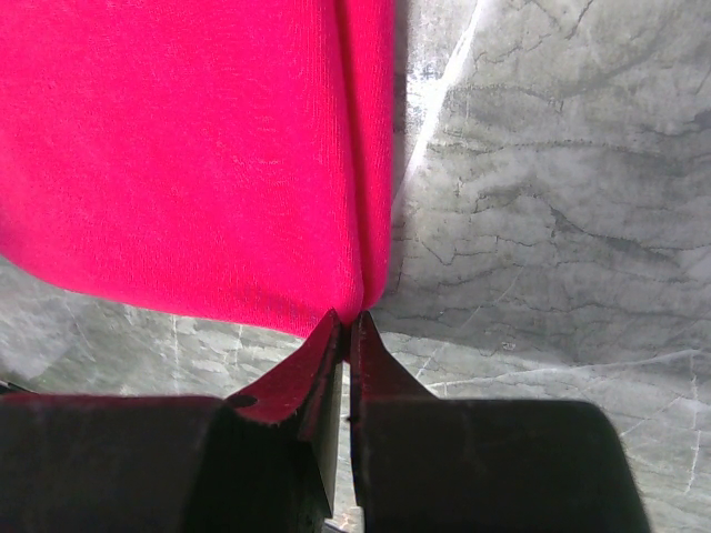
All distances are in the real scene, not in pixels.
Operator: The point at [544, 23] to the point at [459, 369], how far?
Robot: About 10.6cm, straight-line.
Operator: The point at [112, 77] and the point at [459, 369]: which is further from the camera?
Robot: I think the point at [459, 369].
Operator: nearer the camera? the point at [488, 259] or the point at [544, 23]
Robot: The point at [544, 23] is closer to the camera.
